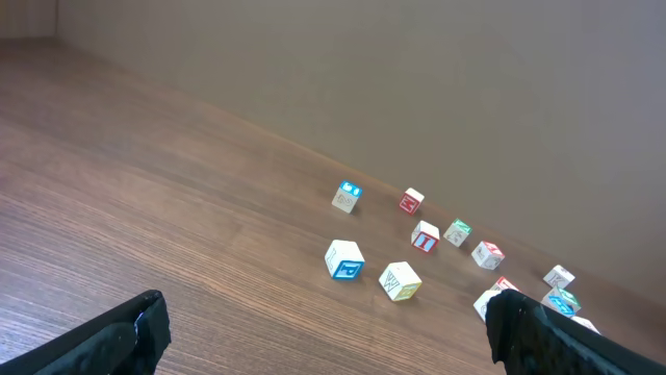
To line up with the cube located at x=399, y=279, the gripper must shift right.
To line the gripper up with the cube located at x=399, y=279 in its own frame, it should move 0.070 m right and 0.178 m down.
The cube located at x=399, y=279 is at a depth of 0.367 m.
